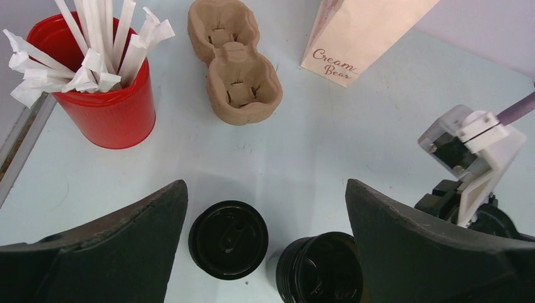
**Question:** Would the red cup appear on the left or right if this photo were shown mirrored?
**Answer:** Right

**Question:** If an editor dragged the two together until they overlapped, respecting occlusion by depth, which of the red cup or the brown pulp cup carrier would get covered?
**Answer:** The brown pulp cup carrier

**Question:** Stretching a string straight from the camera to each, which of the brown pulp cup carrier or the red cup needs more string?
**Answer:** The brown pulp cup carrier

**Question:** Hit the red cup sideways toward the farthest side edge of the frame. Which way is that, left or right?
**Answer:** Right

